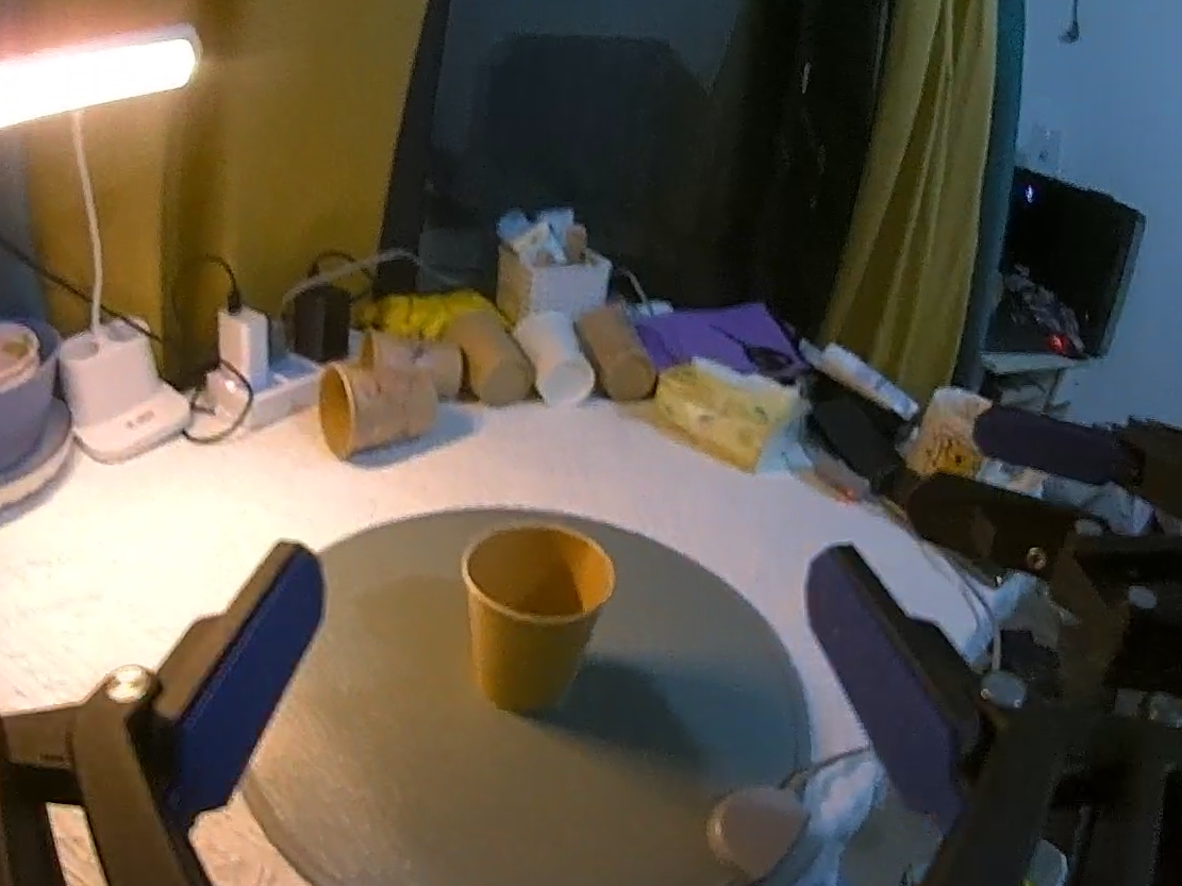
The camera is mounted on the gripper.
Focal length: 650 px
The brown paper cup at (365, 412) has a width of 60 millimetres.
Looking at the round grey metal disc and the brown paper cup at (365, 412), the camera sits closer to the round grey metal disc.
